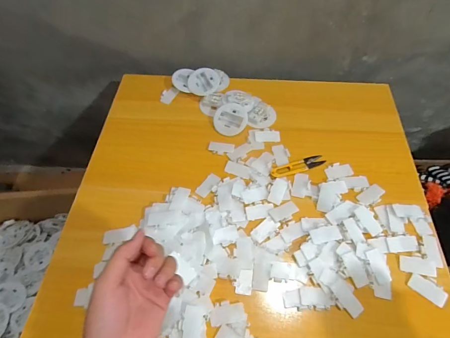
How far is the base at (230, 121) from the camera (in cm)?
56.3
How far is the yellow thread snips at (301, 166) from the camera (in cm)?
51.1
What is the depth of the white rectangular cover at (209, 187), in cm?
49.8
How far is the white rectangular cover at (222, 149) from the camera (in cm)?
53.7
